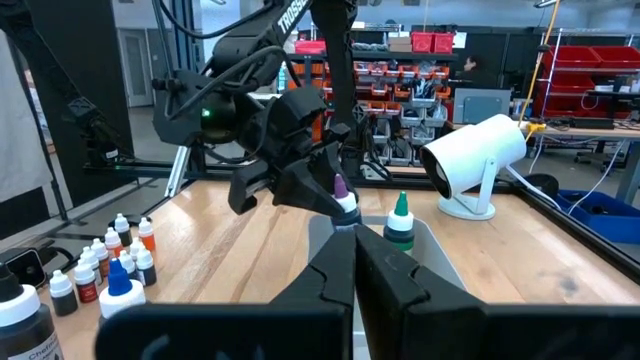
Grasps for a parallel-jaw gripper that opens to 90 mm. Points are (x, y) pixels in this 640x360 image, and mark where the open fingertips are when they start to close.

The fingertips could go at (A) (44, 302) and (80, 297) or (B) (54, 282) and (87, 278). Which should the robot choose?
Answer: A

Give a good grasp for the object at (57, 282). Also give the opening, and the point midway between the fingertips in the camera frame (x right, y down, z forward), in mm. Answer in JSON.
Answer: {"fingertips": [[40, 300], [85, 298]], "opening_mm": 44, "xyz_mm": [-273, 124, 338]}

